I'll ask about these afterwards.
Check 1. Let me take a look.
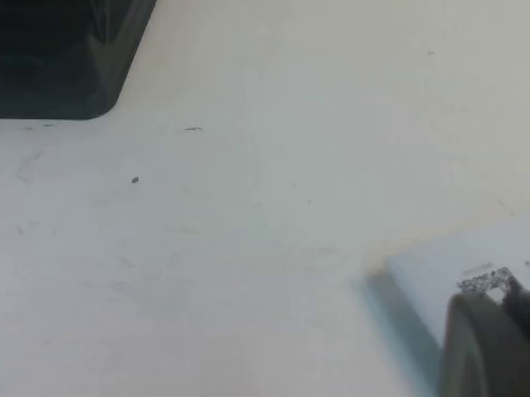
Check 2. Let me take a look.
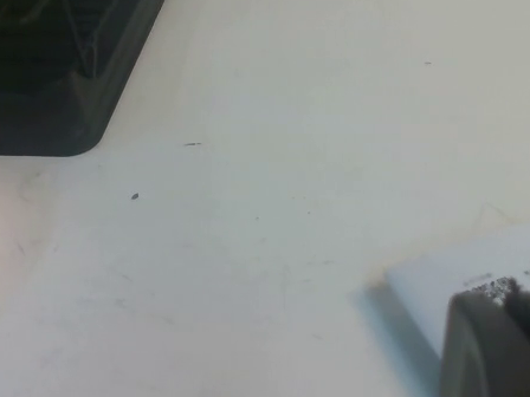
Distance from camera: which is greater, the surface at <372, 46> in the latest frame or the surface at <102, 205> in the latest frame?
surface at <372, 46> in the latest frame
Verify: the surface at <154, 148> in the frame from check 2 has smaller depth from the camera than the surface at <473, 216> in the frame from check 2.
nope
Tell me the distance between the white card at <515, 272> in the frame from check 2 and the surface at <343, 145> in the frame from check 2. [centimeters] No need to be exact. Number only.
12
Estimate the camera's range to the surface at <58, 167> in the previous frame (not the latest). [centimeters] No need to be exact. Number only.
36
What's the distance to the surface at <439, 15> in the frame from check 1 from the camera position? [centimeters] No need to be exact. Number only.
44
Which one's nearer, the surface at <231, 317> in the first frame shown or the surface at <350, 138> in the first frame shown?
surface at <231, 317> in the first frame shown
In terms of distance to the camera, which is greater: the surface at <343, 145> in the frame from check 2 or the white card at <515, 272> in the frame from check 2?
surface at <343, 145> in the frame from check 2
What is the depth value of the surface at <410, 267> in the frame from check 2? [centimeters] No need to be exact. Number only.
28
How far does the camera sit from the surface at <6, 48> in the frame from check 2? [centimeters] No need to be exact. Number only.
39
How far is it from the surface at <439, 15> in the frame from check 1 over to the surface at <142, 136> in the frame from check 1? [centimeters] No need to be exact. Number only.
20
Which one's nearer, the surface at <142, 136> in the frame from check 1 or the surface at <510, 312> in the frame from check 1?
surface at <510, 312> in the frame from check 1
